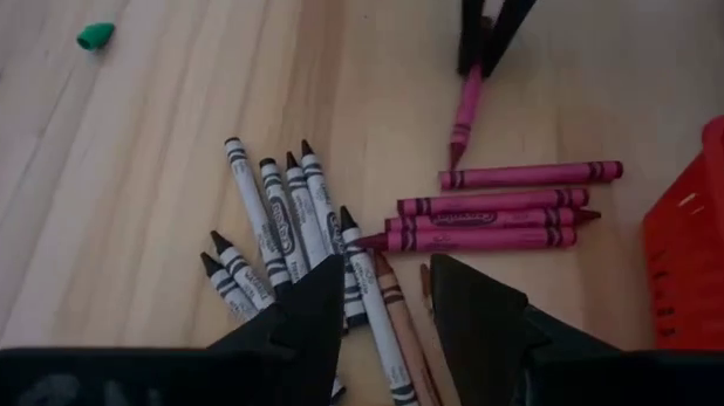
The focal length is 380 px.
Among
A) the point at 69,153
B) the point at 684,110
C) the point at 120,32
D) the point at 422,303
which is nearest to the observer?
the point at 422,303

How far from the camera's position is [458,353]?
0.280 feet

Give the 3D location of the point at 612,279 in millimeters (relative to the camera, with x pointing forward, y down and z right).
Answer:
(155, 31, 103)

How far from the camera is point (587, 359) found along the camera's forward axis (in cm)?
4.6

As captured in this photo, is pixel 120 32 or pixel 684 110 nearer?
pixel 684 110

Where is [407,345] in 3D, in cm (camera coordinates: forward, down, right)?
(14.8, 5.6, 1.8)

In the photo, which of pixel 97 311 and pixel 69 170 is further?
pixel 69 170

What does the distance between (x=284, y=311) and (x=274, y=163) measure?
0.408 feet

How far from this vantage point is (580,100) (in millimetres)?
187

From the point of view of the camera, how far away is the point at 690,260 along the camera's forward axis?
121mm

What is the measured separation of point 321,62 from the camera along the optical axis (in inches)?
8.28

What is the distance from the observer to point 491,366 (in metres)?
0.070

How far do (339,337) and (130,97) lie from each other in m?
0.199

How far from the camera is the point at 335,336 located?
0.087 m

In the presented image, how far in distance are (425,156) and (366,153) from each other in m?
0.029

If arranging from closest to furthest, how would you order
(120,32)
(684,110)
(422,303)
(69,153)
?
1. (422,303)
2. (684,110)
3. (69,153)
4. (120,32)

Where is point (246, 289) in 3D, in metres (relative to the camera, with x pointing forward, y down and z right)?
(0.160, 0.037, -0.049)

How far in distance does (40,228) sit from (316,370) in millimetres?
196

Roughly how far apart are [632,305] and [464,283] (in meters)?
0.111

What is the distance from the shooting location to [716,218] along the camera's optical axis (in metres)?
0.108

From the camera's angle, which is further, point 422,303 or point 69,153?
point 69,153

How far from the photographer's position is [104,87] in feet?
0.718

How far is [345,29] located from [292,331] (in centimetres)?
19.7
